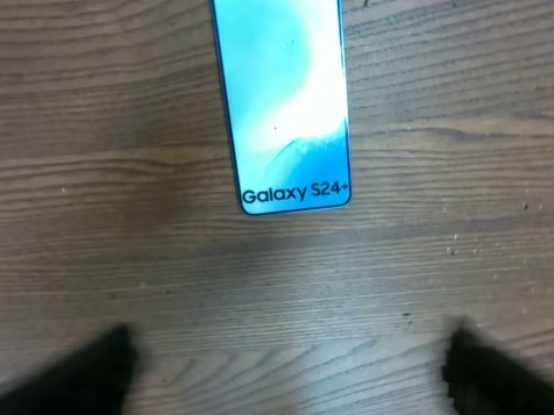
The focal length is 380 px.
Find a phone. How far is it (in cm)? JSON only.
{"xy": [279, 35], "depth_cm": 22.3}
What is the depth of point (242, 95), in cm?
23.1
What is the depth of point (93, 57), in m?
0.227
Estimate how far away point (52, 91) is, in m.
0.231
